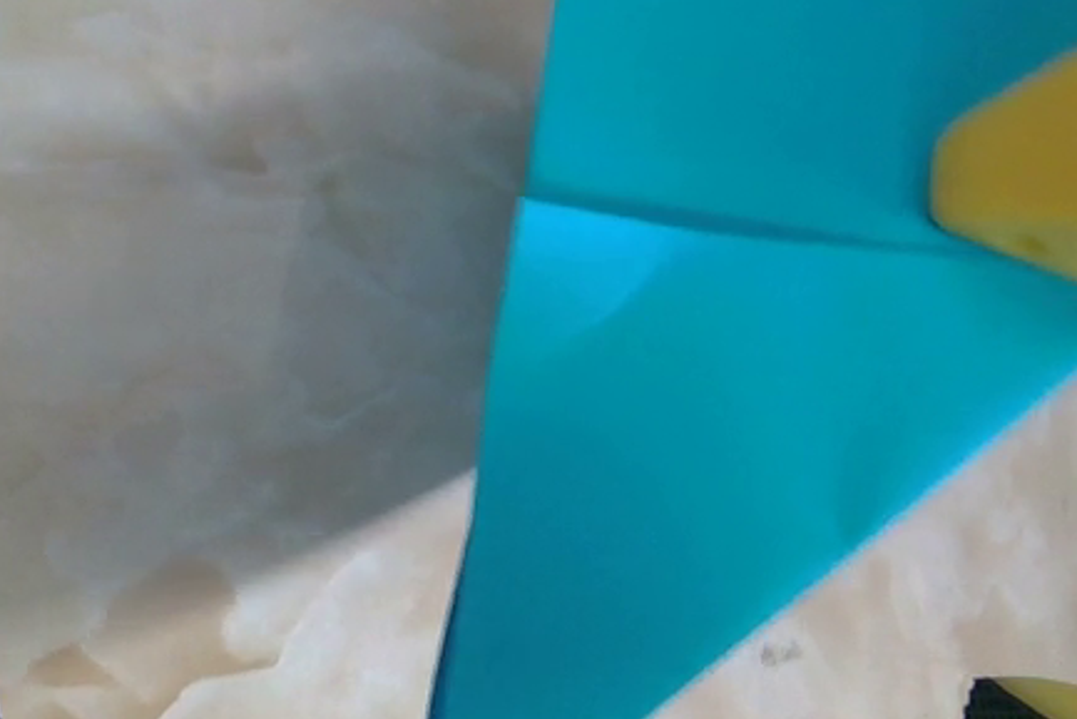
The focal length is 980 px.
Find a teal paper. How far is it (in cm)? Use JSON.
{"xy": [752, 354], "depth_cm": 13.8}
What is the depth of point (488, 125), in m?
0.27
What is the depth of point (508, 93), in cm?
27.2
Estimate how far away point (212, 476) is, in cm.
20.5
